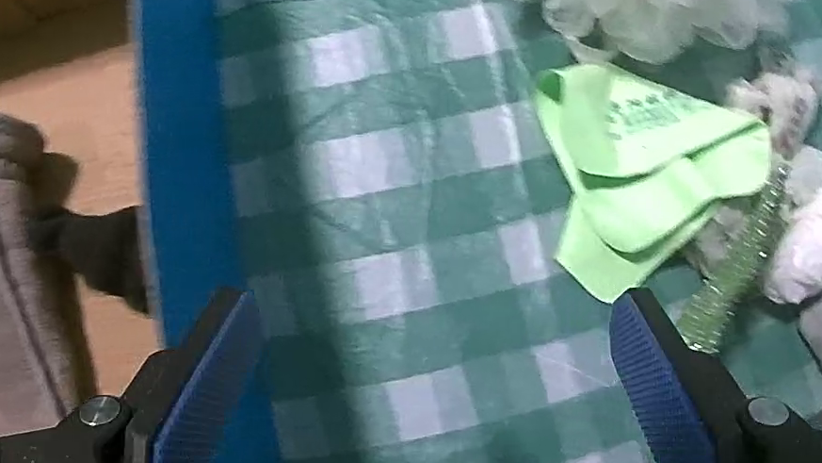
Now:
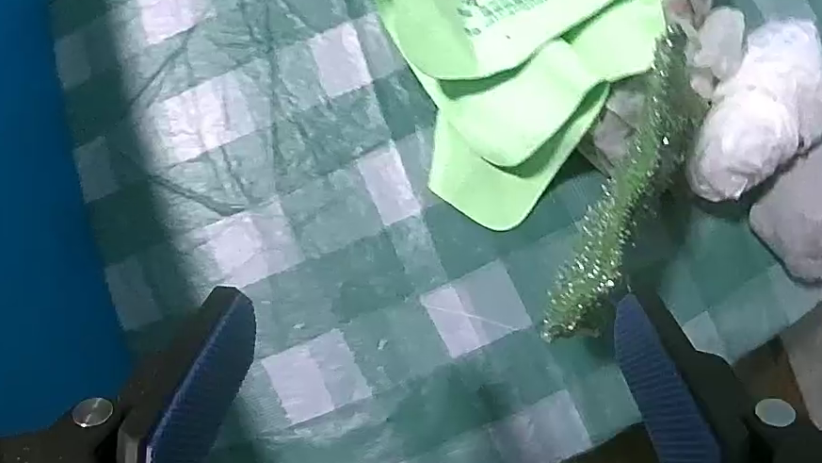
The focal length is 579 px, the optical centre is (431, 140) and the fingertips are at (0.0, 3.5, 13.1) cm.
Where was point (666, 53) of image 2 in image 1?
[775, 187]
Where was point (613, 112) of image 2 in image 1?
[716, 222]
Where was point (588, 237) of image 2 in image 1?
[692, 318]
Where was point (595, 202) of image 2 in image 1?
[699, 292]
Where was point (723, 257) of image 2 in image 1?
[773, 350]
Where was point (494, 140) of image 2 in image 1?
[620, 229]
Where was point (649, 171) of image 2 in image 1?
[750, 275]
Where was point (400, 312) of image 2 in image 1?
[514, 358]
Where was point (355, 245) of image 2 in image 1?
[487, 297]
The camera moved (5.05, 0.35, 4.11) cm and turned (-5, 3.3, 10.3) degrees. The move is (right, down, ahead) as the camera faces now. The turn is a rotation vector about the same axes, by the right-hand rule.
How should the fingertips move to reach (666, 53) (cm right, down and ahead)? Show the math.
Same point in image 1: (775, 187)
Lens distortion: too large to triangulate
Estimated depth ≈ 15.7 cm
Right of the camera ≈ 6.8 cm
Down from the camera ≈ -2.5 cm
From the fingertips = (right, down, depth) - fingertips = (6.8, -2.5, 15.7) - (0.0, 3.5, 13.1) = (6.8, -6.0, 2.6) cm
Would closing now pinch that exact spot? no
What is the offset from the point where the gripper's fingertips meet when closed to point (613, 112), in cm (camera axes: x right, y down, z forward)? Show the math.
Same point in image 1: (716, 222)
Lens distortion: too large to triangulate
Estimated depth ≈ 20.2 cm
Right of the camera ≈ 6.6 cm
Down from the camera ≈ -1.0 cm
From the fingertips = (right, down, depth) - fingertips = (6.6, -1.0, 20.2) - (0.0, 3.5, 13.1) = (6.6, -4.5, 7.1) cm
Would closing now pinch that exact spot? no
